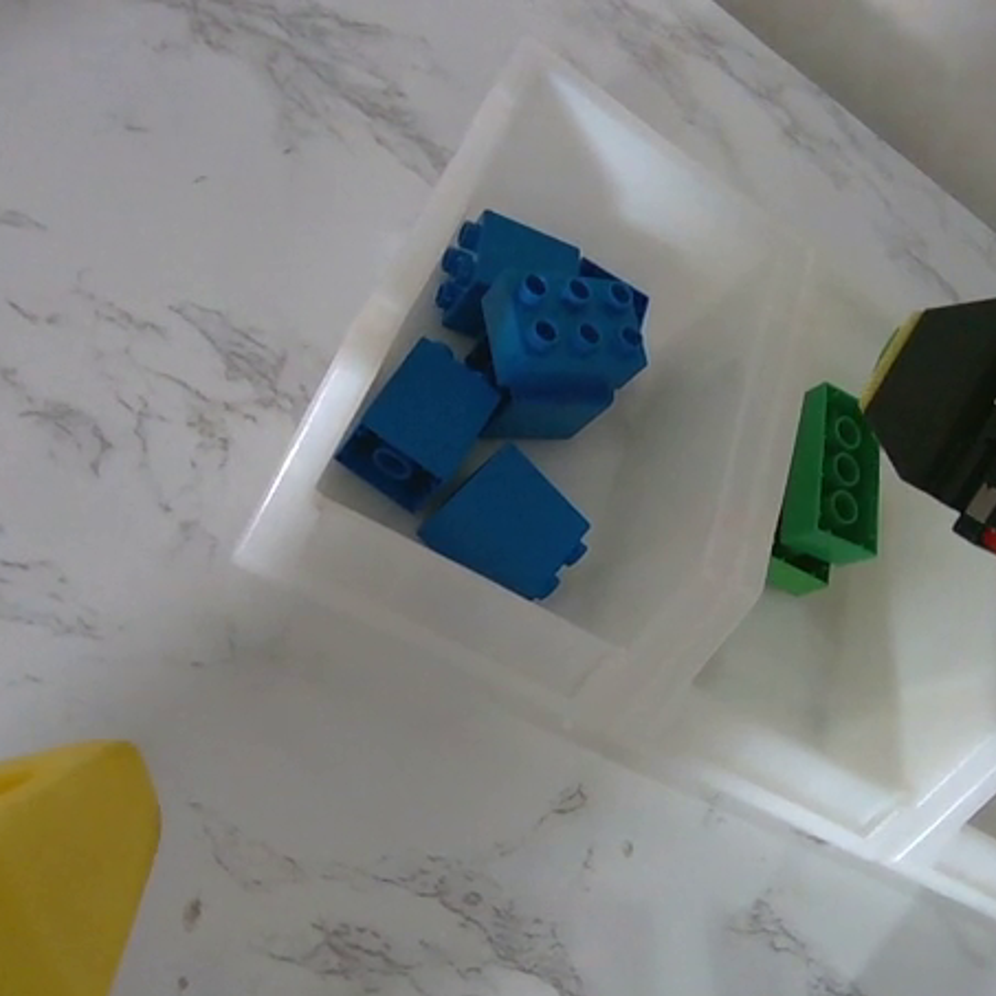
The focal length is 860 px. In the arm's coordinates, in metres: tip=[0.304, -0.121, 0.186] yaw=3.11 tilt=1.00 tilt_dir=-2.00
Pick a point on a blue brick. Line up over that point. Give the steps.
Blue brick: pixel (412, 440)
Going straight down, the gripper lands at: (259, 828)
Error right in the image ≈ 0.022 m
Error up in the image ≈ 0.111 m
Image right, in the arm's axes = (cos(yaw), sin(yaw)) = (cos(3.11), sin(3.11)) = (-1.000, 0.032)
Image up, in the arm's axes = (-sin(yaw), cos(yaw)) = (-0.032, -1.000)
Move = error right × image right + error up × image up = 0.022 × (-1.000, 0.032) + 0.111 × (-0.032, -1.000) = (-0.026, -0.110) m
New position = tip + move = (0.304, -0.121) + (-0.026, -0.110) = (0.278, -0.231) m
Distance to move = √((-0.026)² + (-0.110)²) = 0.113 m
Lined up before moving (within 0.02 m)? 0.113 ≥ 0.02, so no
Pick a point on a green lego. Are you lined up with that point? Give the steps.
Green lego: pixel (832, 484)
Going straight down, the gripper lands at: (259, 828)
Error right in the image ≈ 0.183 m
Error up in the image ≈ 0.129 m
Image right, in the arm's axes = (cos(yaw), sin(yaw)) = (cos(3.11), sin(3.11)) = (-1.000, 0.032)
Image up, in the arm's axes = (-sin(yaw), cos(yaw)) = (-0.032, -1.000)
Move = error right × image right + error up × image up = 0.183 × (-1.000, 0.032) + 0.129 × (-0.032, -1.000) = (-0.187, -0.123) m
New position = tip + move = (0.304, -0.121) + (-0.187, -0.123) = (0.117, -0.244) m
Distance to move = √((-0.187)² + (-0.123)²) = 0.224 m
Lined up (within 0.02 m)? 0.224 ≥ 0.02, so no
